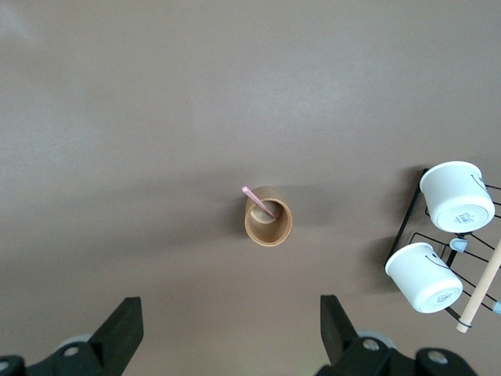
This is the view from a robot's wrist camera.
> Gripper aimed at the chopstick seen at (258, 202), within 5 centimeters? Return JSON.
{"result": true}
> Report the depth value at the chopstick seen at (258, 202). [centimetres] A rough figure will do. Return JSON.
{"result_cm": 50}
